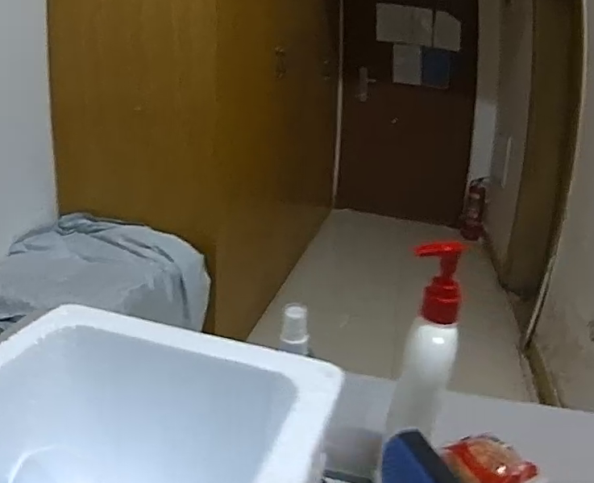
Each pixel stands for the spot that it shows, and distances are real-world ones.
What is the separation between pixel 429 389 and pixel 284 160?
193.4 centimetres

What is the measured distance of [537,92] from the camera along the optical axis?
2.386 meters

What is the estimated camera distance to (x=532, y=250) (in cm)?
260.6

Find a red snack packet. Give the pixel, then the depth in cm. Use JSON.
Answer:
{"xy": [491, 464], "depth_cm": 36.4}

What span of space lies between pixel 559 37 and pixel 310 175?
168.9cm

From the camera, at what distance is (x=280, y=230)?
2.284 metres

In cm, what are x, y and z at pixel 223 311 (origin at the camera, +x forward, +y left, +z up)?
(164.9, 24.7, -23.7)

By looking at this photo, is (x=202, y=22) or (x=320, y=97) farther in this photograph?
(x=320, y=97)

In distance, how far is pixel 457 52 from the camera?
341.8cm

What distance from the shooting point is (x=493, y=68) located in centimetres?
337.8

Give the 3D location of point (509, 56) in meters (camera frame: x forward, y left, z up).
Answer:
(2.960, -1.490, 1.243)

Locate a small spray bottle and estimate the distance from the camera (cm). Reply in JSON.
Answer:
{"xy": [293, 329], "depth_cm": 37.2}

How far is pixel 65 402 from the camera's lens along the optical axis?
0.256 meters

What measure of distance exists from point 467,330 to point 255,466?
220.6 cm

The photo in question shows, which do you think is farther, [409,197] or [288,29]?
[409,197]

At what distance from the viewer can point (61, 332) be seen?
251mm

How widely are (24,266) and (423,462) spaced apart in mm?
1406

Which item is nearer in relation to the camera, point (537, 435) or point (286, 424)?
point (286, 424)

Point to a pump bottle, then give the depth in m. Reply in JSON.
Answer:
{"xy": [428, 357], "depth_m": 0.320}

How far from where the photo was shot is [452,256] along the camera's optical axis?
32.0 centimetres
